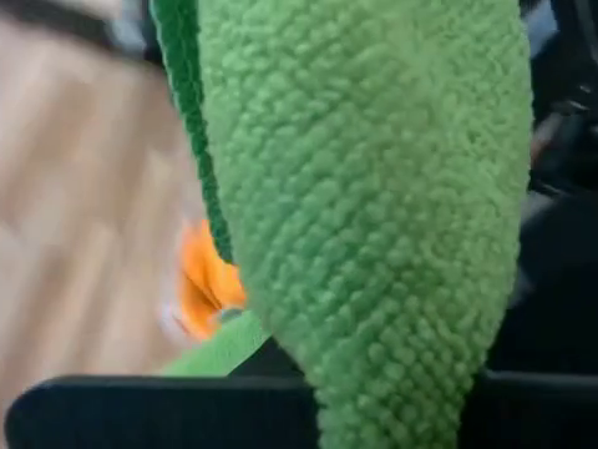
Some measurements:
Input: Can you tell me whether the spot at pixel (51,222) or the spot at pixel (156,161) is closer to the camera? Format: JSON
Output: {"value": "spot at pixel (51,222)"}
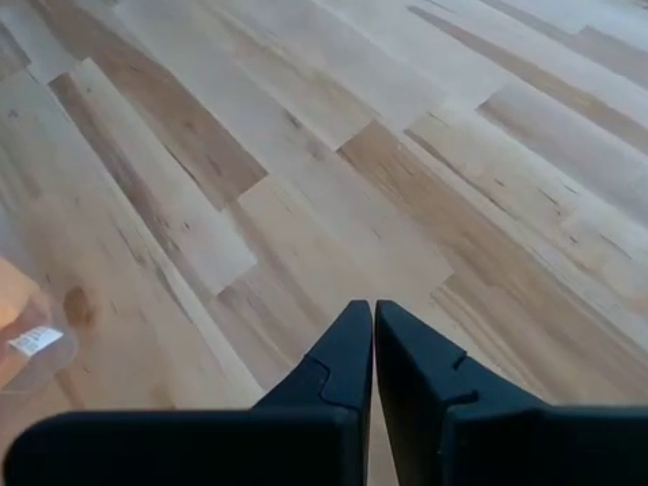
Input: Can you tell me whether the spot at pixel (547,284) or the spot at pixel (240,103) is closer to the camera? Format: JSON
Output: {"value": "spot at pixel (547,284)"}
